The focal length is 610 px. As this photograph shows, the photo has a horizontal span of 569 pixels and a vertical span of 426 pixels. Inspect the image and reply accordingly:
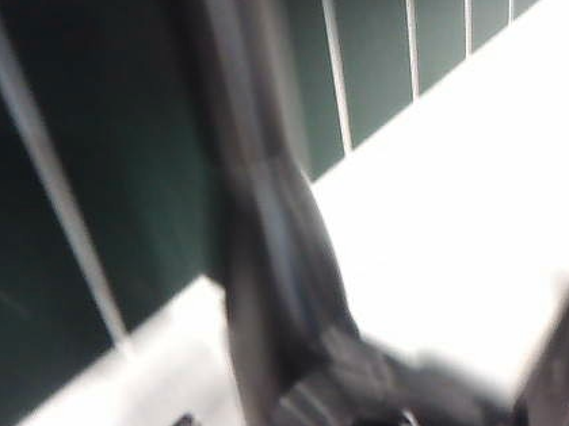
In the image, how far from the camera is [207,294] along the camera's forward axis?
0.923 feet

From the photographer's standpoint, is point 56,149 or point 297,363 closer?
point 297,363

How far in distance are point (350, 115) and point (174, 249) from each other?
128 millimetres

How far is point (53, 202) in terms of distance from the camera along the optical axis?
215mm

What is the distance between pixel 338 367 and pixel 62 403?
11.2cm

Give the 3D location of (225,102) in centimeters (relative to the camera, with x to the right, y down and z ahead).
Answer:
(-1.4, -2.7, 15.0)

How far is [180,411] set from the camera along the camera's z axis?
266 mm

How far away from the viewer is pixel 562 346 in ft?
0.912

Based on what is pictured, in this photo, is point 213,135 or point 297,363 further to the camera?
point 297,363

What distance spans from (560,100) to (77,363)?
421 millimetres

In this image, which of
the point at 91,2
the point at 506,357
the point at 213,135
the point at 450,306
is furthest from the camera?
the point at 450,306

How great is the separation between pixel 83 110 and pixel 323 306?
105 millimetres

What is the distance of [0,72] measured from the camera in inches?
7.54

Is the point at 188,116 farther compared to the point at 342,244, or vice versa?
the point at 342,244

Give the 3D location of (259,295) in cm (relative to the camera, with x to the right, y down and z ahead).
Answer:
(-0.7, 2.3, 17.5)

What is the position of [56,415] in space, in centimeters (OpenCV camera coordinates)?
(-8.0, 7.2, 23.3)

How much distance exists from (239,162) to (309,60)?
15.2 cm

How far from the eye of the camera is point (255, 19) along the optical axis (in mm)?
143

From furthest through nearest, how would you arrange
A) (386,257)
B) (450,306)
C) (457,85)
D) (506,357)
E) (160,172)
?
(457,85)
(386,257)
(450,306)
(506,357)
(160,172)

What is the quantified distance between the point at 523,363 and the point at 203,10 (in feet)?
0.737

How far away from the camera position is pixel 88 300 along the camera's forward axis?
236 millimetres

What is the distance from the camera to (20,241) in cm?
21.0

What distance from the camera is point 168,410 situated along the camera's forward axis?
0.261m
